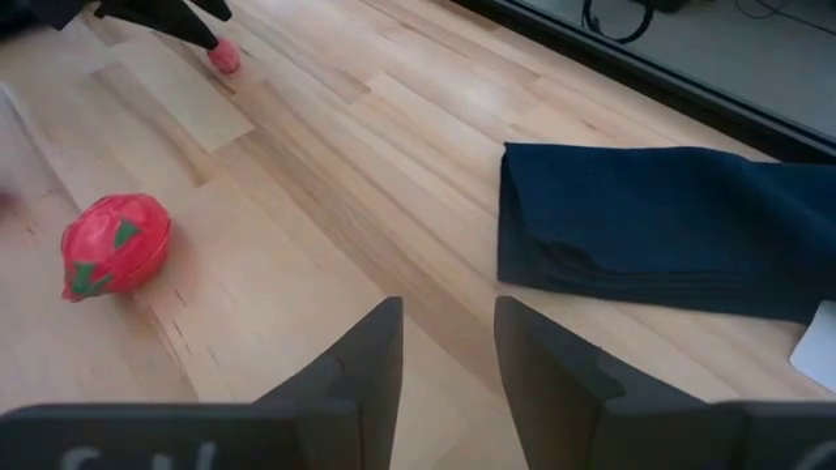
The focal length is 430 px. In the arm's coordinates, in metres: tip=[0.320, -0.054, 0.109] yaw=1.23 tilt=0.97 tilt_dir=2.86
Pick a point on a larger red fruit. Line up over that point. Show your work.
Larger red fruit: pixel (114, 240)
Going straight down, the gripper lands at: (457, 417)
Error right in the picture ~ -0.181 m
Error up in the picture ~ 0.080 m
Picture right, in the arm's axes = (cos(yaw), sin(yaw)) = (cos(1.23), sin(1.23)) = (0.334, 0.942)
Picture up, in the arm's axes = (-sin(yaw), cos(yaw)) = (-0.942, 0.334)
Move = error right * picture right + error up * picture up = -0.181 * (0.334, 0.942) + 0.080 * (-0.942, 0.334) = (-0.136, -0.144) m
Goal = tip + move = (0.320, -0.054) + (-0.136, -0.144) = (0.184, -0.198) m
Length of the move = sqrt((-0.136)**2 + (-0.144)**2) = 0.198 m
Lined up before the move (within 0.02 m)? 0.198 >= 0.02, so no
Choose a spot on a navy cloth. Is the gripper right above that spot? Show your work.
Navy cloth: pixel (686, 227)
Going straight down, the gripper lands at: (457, 417)
Error right in the picture ~ 0.148 m
Error up in the picture ~ 0.108 m
Picture right, in the arm's axes = (cos(yaw), sin(yaw)) = (cos(1.23), sin(1.23)) = (0.334, 0.942)
Picture up, in the arm's axes = (-sin(yaw), cos(yaw)) = (-0.942, 0.334)
Move = error right * picture right + error up * picture up = 0.148 * (0.334, 0.942) + 0.108 * (-0.942, 0.334) = (-0.052, 0.175) m
Goal = tip + move = (0.320, -0.054) + (-0.052, 0.175) = (0.268, 0.121) m
Length of the move = sqrt((-0.052)**2 + 0.175**2) = 0.183 m
Lined up (within 0.02 m)? 0.183 >= 0.02, so no
